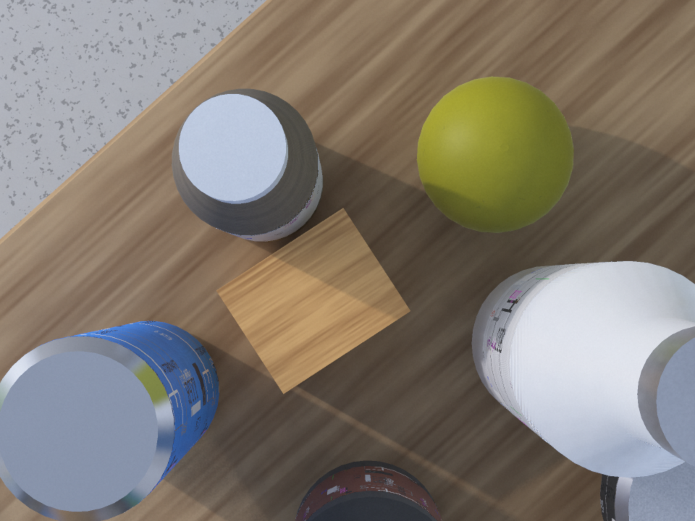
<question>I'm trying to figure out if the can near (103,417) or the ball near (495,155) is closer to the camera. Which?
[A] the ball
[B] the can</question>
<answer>[B]</answer>
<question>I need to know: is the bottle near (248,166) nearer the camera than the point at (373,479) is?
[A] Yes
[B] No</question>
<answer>[A]</answer>
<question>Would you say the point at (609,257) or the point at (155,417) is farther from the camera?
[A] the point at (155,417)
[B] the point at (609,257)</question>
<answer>[B]</answer>
